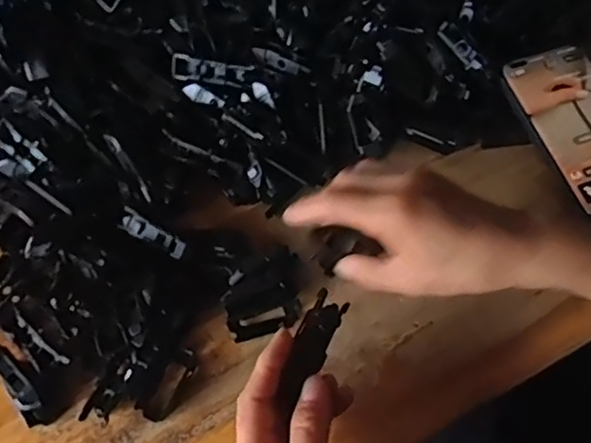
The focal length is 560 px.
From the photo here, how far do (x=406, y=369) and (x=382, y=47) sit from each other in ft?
0.78

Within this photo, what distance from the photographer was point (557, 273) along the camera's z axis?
292 mm

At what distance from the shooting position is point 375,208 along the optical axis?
306 millimetres

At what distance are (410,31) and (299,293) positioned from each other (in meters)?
0.22

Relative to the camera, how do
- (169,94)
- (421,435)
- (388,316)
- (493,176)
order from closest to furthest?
1. (421,435)
2. (388,316)
3. (493,176)
4. (169,94)

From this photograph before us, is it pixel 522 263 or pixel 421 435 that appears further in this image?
pixel 421 435

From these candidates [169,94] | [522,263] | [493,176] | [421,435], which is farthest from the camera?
[169,94]

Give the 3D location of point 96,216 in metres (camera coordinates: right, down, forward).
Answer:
(-0.145, -0.004, 0.426)

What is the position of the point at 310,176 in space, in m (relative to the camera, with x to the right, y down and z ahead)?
(0.012, -0.035, 0.433)

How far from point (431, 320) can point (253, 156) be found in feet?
0.59

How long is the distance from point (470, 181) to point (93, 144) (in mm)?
289

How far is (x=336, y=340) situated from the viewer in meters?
0.38

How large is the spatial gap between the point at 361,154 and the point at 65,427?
27.9cm

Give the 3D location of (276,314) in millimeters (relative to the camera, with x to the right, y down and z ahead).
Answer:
(-13, 66, 399)

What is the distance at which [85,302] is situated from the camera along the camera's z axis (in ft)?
1.28

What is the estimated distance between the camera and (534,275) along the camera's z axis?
0.963 ft

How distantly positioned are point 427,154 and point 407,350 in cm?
16.4

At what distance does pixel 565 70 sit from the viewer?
1.405ft

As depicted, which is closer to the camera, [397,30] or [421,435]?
[421,435]

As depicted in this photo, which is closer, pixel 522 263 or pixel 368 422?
pixel 522 263

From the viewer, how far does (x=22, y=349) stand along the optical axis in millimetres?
399

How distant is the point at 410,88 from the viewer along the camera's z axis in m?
0.43

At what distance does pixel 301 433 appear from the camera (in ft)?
0.93
